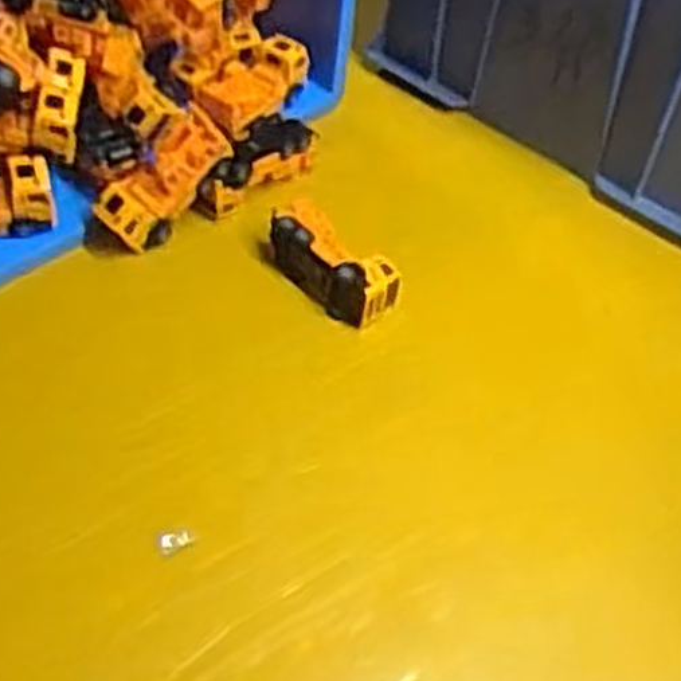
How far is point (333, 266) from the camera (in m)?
0.720
